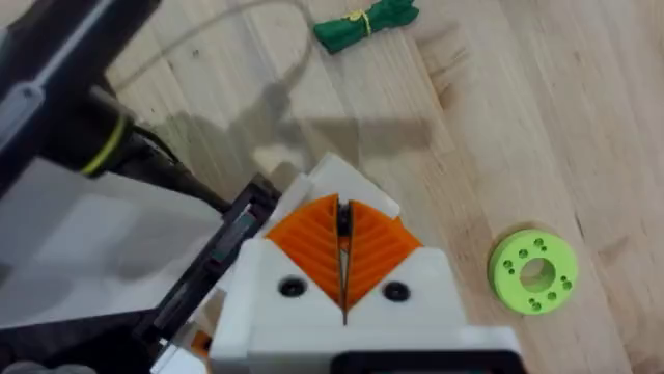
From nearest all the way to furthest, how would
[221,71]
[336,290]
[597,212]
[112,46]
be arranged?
[112,46] → [336,290] → [221,71] → [597,212]

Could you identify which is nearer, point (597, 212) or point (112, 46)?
point (112, 46)

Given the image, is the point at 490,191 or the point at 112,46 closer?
the point at 112,46

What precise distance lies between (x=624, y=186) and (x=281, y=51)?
38.7 centimetres

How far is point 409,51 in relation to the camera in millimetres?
377

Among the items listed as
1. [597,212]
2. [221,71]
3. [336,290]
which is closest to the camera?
[336,290]

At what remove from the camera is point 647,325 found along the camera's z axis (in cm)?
42.9

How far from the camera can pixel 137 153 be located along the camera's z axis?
19.8 centimetres

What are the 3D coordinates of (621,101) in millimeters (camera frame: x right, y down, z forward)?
(298, -84, 395)

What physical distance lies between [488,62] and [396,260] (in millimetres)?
317

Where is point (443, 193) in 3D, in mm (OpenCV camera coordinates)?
(112, 13, 397)

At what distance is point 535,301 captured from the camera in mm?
397

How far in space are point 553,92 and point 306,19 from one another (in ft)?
0.858

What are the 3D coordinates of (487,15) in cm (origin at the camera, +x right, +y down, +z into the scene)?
(15.0, -16.5, 37.6)

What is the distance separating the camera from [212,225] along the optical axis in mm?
190

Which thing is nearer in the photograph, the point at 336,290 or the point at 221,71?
the point at 336,290

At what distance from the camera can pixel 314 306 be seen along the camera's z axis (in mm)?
111

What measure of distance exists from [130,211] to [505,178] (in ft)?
1.184

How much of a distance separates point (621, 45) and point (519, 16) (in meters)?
0.113

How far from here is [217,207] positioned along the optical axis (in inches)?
8.09

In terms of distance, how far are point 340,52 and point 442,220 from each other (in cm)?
20.2

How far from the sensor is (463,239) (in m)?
0.405

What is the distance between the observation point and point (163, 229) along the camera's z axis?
0.543 feet
